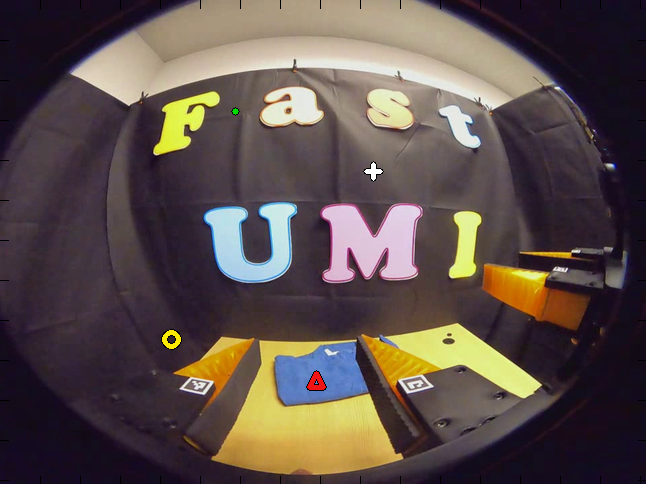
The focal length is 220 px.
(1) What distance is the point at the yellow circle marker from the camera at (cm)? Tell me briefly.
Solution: Close to 68.9 cm.
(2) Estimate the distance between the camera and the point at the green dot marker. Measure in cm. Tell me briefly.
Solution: About 63.0 cm.
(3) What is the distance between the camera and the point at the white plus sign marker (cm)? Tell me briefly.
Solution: Somewhere near 68.2 cm.
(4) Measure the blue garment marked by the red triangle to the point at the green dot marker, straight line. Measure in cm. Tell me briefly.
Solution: 105.8 cm
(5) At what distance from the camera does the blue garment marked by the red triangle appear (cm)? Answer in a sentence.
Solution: I'd estimate 47.6 cm.
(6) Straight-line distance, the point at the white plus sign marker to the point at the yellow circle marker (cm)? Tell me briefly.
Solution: approx 113.8 cm
